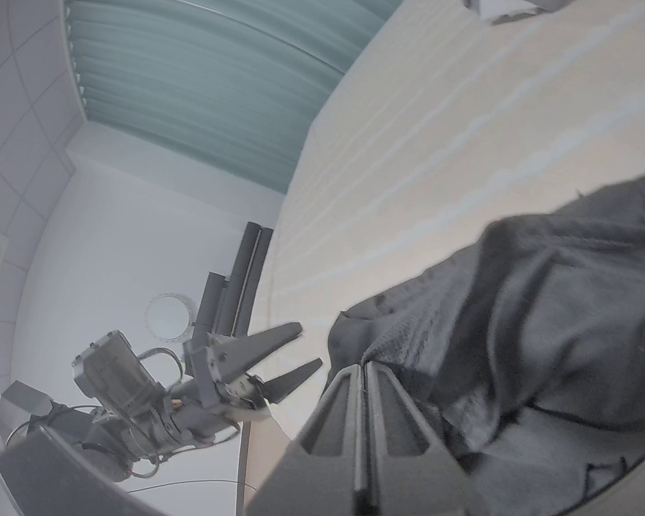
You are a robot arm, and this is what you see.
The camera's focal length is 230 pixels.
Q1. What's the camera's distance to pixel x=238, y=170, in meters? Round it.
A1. about 2.35 m

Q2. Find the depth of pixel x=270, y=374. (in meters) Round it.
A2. about 0.52 m

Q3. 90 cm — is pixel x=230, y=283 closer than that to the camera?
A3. no

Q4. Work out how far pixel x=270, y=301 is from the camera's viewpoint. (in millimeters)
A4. about 726 mm

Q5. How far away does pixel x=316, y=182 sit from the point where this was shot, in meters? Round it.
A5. about 0.67 m

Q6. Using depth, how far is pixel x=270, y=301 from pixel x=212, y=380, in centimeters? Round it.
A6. about 58 cm

